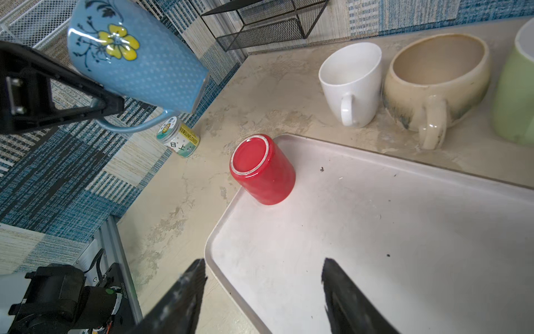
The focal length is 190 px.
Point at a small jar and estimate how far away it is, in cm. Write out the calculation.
Location: (179, 140)
Endpoints: (170, 148), (186, 125)
Size in pixels = √((186 − 170)² + (148 − 125)²) = 28 px
True size ≈ 7.5 cm
Depth = focal length × true size ÷ size in pixels = 190 × 7.5 ÷ 28 = 50.9 cm
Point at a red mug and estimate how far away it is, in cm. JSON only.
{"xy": [262, 170], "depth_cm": 27.5}
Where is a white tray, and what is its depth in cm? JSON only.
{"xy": [376, 231], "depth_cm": 23.5}
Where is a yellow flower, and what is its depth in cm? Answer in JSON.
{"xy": [116, 45], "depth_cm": 16.6}
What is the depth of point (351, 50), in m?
0.28
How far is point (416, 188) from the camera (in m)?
0.24
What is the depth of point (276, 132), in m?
0.43
